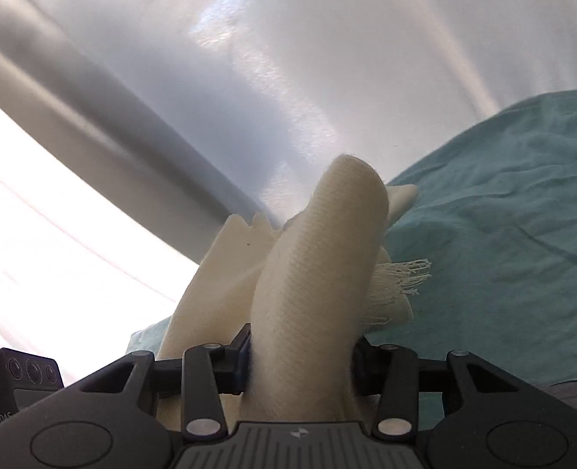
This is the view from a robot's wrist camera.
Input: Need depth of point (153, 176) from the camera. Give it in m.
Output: around 0.437 m
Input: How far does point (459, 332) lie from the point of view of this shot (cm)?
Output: around 17.9 cm
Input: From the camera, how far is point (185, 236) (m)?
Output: around 0.497 m
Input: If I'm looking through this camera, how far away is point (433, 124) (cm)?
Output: around 34.7 cm
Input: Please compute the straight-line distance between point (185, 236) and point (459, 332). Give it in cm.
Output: around 42.3 cm
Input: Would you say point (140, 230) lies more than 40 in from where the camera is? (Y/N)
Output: N
